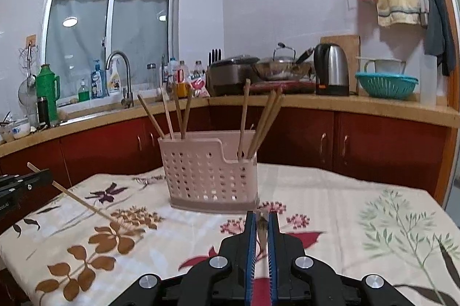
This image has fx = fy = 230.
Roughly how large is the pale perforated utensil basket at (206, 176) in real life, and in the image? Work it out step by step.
True size ~ 15.9 cm
Edges: (206, 131), (210, 212)
Size in the image = sqrt((210 - 206)**2 + (212 - 131)**2) = 81 px
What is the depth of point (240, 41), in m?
1.648
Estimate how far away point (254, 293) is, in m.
0.241
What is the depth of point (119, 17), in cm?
120.0
